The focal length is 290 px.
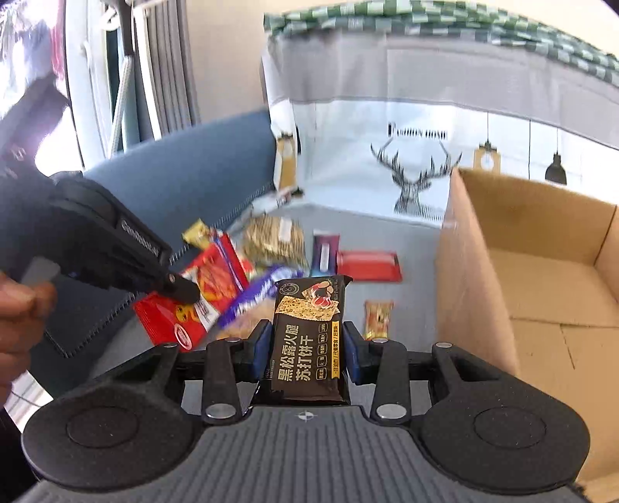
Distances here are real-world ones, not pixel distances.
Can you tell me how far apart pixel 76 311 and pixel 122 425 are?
0.238m

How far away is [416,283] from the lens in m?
0.335

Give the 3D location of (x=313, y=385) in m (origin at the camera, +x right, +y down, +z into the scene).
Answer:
(0.003, 0.049, 0.105)

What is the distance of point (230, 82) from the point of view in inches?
32.12

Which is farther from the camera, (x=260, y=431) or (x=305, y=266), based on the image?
(x=305, y=266)

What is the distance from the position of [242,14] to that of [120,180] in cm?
79.5

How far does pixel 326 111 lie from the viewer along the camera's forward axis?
57.2cm

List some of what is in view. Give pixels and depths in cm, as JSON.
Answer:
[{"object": "open cardboard box", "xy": [549, 279], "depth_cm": 26.9}, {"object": "black cracker packet", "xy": [306, 341], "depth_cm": 11.7}]

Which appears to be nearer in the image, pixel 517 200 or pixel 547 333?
pixel 547 333

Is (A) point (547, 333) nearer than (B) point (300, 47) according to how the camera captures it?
Yes

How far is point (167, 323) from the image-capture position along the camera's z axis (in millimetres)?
204

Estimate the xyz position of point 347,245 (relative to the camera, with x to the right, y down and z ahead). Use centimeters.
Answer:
(5.8, -2.0, 40.7)

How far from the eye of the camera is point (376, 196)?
541 millimetres

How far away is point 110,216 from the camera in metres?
0.115

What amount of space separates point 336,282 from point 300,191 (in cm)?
48.7

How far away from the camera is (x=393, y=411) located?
57mm

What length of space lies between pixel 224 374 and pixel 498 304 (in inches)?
4.35

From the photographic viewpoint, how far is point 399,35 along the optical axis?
456 millimetres
